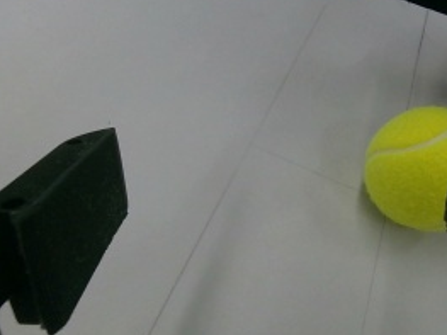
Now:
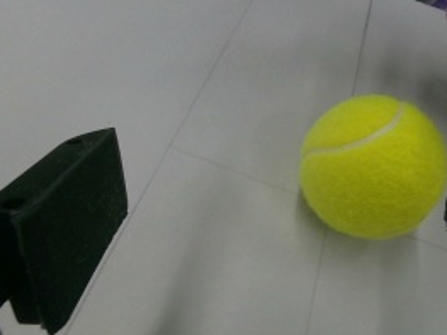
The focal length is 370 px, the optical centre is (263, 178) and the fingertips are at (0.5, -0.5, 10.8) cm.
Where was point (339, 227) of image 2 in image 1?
[398, 218]
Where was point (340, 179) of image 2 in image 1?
[404, 175]
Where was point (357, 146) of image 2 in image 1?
[420, 147]
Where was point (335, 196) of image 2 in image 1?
[398, 189]
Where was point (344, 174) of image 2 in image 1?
[408, 171]
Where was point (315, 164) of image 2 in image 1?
[381, 162]
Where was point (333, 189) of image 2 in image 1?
[397, 184]
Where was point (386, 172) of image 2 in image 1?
[445, 170]
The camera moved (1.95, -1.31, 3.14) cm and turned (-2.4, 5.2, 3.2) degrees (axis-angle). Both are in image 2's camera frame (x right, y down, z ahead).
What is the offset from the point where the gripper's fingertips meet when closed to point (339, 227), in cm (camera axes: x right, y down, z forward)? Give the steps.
Match in image 1: (398, 218)
Lens distortion: small
Corrected for the turn = (398, 218) rotated by (2.4, -5.2, -3.2) degrees = (362, 195)
Parallax in y = 195 - 227 = -32 px
Pixels from centre = 195 - 178 = 17 px
Depth = (focal length · move down - pixels from centre · move ahead) / parallax = (370 · (-1.31) - 17 · 3.14) / (-32) = (-484.7 - 53.38) / (-32) = -538.08 / (-32) = 16.8 cm
Right of the camera = (x - centre x) · depth / focal length = (339 - 263) · 16.8 / 370 = 3.5 cm
Down from the camera = (y - centre y) · depth / focal length = (227 - 178) · 16.8 / 370 = 2.2 cm
Offset = (right, down, depth) - fingertips = (3.5, 2.2, 16.8) - (0.5, -0.5, 10.8) = (3.0, 2.7, 6.0) cm
Between the fingers? no
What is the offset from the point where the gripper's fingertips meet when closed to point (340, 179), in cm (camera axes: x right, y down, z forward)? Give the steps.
Match in image 1: (404, 175)
Lens distortion: small
Corrected for the turn = (404, 175) rotated by (2.4, -5.2, -3.2) degrees = (366, 153)
Parallax in x = 366 - 340 = 26 px
Pixels from centre = 366 - 263 = 103 px
Depth = (focal length · move right - pixels from centre · move ahead) / parallax = (370 · 1.95 - 103 · 3.14) / 26 = (721.5 - 323.42) / 26 = 398.08 / 26 = 15.3 cm
Right of the camera = (x - centre x) · depth / focal length = (340 - 263) · 15.3 / 370 = 3.2 cm
Down from the camera = (y - centre y) · depth / focal length = (179 - 178) · 15.3 / 370 = 0.0 cm
Offset = (right, down, depth) - fingertips = (3.2, 0.0, 15.3) - (0.5, -0.5, 10.8) = (2.7, 0.5, 4.5) cm
Between the fingers? no
